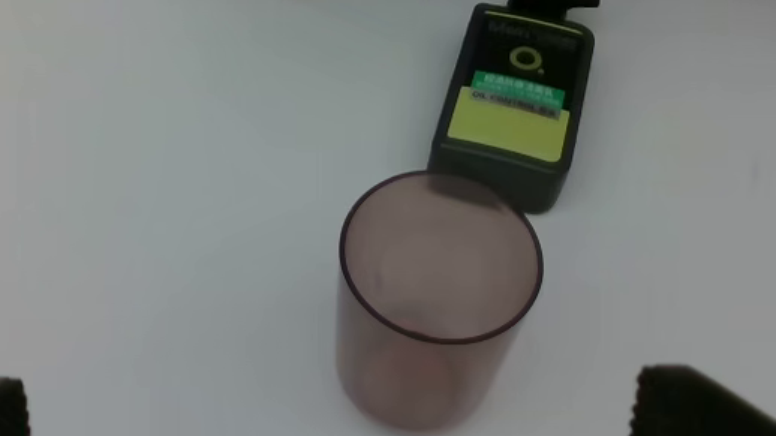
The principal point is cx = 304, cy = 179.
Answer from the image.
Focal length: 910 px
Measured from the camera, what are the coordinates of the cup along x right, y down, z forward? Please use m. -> (0.054, 0.031, 0.361)
